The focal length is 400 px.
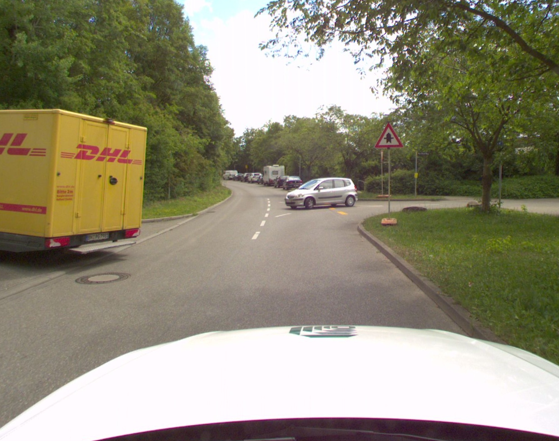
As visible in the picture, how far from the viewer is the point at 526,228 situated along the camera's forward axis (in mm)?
9972

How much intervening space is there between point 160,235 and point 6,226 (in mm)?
4386

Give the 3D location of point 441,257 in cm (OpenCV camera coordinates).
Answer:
(271, 60, 662)

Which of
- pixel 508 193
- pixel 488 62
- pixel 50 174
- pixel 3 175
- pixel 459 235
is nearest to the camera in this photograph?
pixel 488 62

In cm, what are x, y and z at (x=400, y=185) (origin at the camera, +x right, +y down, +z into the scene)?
(884, -253, 2844)

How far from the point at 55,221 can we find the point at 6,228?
3.70ft

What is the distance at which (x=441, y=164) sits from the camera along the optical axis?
2811 centimetres

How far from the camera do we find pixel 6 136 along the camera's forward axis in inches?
288

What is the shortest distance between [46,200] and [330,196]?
14.5m

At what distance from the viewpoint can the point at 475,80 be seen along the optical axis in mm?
6026

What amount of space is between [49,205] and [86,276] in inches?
50.3

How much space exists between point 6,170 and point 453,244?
26.9ft

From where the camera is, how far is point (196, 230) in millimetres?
12640

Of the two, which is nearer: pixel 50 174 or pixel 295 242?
pixel 50 174

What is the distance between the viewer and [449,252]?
7008 millimetres

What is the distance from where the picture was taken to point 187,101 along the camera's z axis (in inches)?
993

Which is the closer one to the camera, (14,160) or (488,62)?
(488,62)

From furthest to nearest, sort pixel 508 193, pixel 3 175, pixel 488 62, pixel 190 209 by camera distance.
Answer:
pixel 508 193 > pixel 190 209 > pixel 3 175 > pixel 488 62

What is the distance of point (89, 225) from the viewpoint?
747cm

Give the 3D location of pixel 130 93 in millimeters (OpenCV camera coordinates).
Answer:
(-6859, -5879, 19068)

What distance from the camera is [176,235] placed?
1144 cm

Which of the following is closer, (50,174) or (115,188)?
(50,174)

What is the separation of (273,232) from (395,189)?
1952 centimetres
